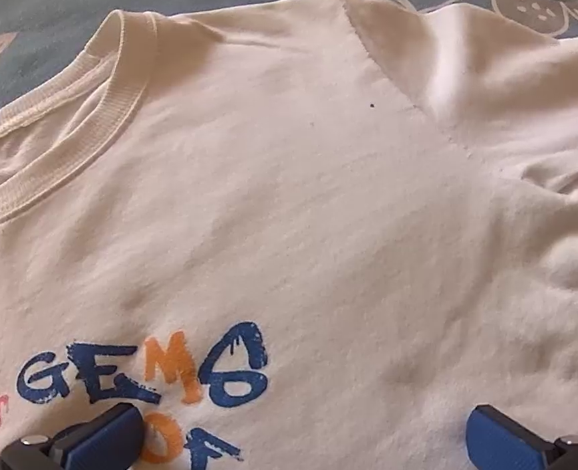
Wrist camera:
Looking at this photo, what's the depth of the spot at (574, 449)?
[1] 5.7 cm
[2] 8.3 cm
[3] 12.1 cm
[2] 8.3 cm
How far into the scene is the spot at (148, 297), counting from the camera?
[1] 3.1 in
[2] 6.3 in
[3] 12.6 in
[2] 6.3 in
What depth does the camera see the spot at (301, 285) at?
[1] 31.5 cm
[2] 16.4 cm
[2] 16.4 cm
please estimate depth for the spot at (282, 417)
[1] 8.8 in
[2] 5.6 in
[2] 5.6 in
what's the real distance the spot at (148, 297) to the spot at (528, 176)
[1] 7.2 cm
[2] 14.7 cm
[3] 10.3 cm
[2] 14.7 cm
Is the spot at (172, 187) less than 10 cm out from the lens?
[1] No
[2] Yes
[1] No
